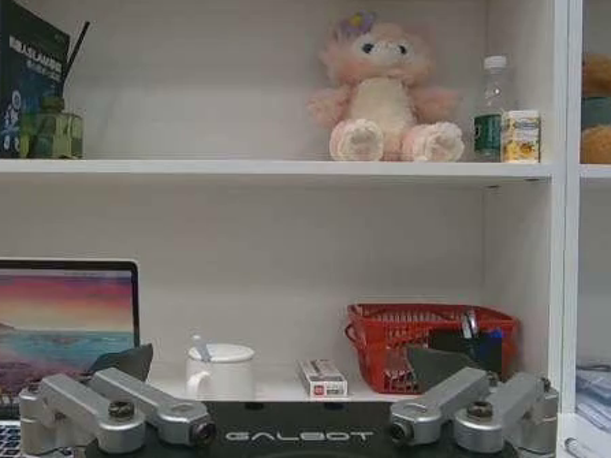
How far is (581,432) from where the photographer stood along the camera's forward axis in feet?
2.31

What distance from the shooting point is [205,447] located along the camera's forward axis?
112 millimetres

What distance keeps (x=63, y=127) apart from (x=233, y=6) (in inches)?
15.13

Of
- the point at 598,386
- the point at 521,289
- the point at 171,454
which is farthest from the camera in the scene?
the point at 521,289

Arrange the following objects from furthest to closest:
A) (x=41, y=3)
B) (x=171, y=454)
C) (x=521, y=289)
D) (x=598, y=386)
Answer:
(x=41, y=3) > (x=521, y=289) > (x=598, y=386) > (x=171, y=454)

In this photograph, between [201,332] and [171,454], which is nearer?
[171,454]

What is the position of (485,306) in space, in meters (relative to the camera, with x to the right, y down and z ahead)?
(0.320, 0.140, 0.989)

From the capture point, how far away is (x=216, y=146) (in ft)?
3.19

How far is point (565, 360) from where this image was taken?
77.6cm

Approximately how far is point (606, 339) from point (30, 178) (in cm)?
105.7

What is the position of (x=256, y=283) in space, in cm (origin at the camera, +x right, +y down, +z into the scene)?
(-9.2, 10.0, 98.0)

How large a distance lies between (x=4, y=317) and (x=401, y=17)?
0.83 metres

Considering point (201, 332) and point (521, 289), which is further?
point (201, 332)

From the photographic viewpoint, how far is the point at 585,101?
0.90 meters

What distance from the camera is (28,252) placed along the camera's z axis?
3.102ft

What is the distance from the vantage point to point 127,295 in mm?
618

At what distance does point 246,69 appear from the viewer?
0.98 m

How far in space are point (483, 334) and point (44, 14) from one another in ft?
3.07

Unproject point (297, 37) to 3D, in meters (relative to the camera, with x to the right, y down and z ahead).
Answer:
(-0.017, -0.351, 0.983)

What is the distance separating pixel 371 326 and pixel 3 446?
51.4cm

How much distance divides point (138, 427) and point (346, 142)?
68.5cm

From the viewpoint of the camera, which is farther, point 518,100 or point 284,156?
point 284,156

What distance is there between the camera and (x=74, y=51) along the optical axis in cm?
86.6
